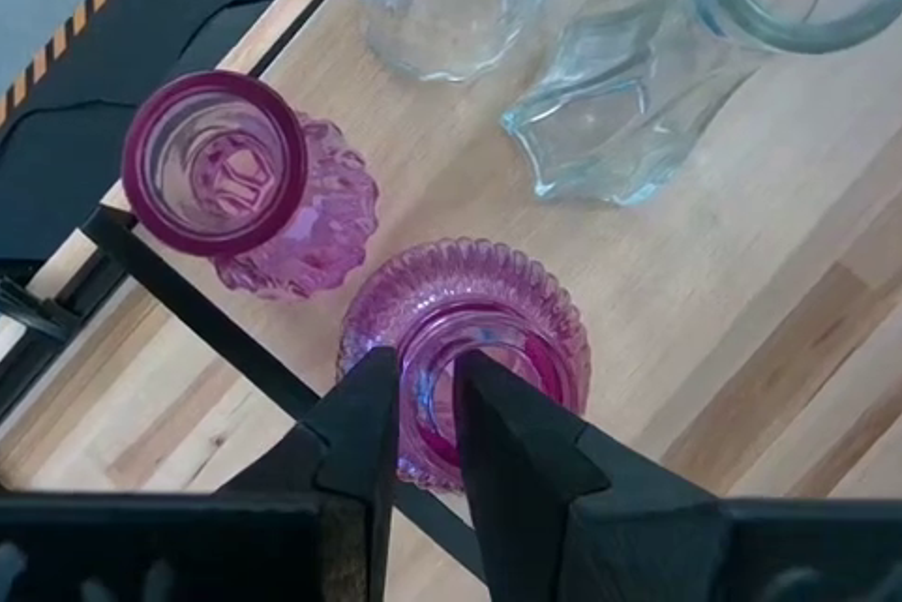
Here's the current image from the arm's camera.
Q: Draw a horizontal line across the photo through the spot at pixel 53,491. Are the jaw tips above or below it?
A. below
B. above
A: B
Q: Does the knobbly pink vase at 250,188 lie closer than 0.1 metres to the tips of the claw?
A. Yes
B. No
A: A
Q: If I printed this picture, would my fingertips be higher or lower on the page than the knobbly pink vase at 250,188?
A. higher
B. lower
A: B
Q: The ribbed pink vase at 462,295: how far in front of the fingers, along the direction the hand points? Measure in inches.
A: 0.5 inches
